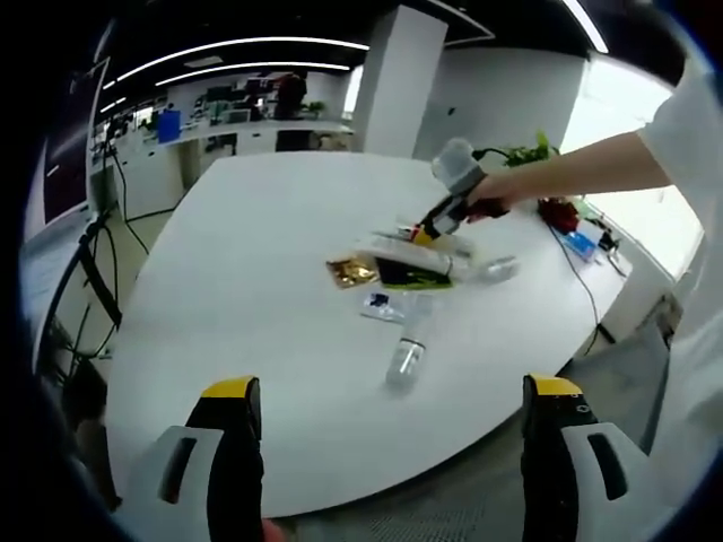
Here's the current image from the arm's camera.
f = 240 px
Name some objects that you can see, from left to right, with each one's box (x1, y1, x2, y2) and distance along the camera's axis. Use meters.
computer monitor: [226, 108, 251, 124]; 2.243 m
gold snack packet: [326, 256, 378, 289]; 0.355 m
white small packet: [360, 288, 408, 324]; 0.312 m
clear plastic bottle: [386, 294, 434, 391]; 0.217 m
clear plastic bottle: [479, 255, 520, 283]; 0.406 m
green potted plant: [504, 131, 560, 167]; 0.886 m
red object: [538, 199, 580, 235]; 0.842 m
blue box: [555, 230, 596, 262]; 0.666 m

